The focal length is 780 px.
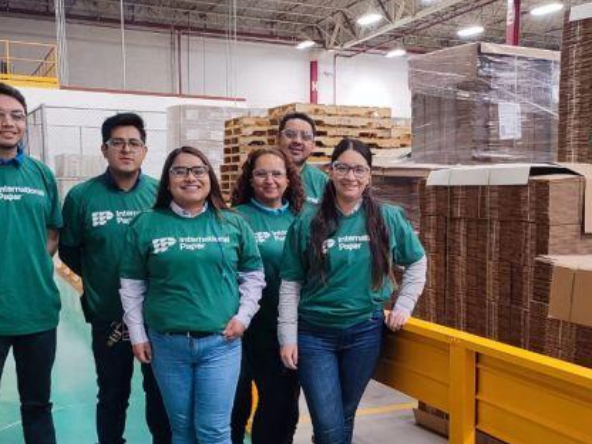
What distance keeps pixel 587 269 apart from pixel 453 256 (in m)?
1.58

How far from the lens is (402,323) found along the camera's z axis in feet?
11.6

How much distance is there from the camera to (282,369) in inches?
159

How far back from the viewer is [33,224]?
12.7 feet

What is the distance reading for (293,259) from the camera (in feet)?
11.6

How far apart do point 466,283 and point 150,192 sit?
2.10 m

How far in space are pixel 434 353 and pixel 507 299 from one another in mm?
1302

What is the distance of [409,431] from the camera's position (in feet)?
18.0

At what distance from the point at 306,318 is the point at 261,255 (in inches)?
19.3

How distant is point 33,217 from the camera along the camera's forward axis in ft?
12.7

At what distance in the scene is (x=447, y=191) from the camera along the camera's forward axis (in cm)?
522

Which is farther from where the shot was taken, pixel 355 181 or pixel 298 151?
pixel 298 151

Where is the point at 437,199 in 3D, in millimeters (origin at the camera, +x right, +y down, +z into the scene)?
(977, -151, 5366)

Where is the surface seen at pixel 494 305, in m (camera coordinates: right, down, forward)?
(1.22, 0.51, 4.69)

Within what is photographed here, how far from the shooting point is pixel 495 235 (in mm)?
4654

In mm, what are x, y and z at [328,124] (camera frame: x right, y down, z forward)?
(452, -1307, 10831)

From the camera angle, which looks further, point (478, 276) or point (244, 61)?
point (244, 61)

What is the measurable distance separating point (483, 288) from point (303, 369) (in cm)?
168

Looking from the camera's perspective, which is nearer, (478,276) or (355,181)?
(355,181)

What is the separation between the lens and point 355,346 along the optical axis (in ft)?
11.8

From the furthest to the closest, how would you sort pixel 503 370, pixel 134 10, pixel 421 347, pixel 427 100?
pixel 134 10 > pixel 427 100 > pixel 421 347 > pixel 503 370

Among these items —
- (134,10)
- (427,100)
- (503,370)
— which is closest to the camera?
(503,370)

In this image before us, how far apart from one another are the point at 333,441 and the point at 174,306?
3.22 feet
